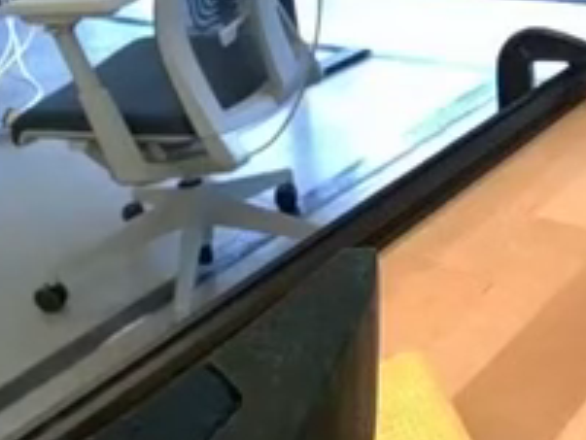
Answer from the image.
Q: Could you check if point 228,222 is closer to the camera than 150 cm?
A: No.
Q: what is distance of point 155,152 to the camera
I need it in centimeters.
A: Roughly 185 cm.
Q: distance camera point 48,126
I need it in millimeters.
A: Roughly 1935 mm.
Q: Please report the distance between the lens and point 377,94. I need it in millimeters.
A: Roughly 3192 mm.
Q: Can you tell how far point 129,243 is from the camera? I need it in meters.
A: Roughly 2.40 m.
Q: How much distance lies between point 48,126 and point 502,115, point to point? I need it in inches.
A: Roughly 58 in.
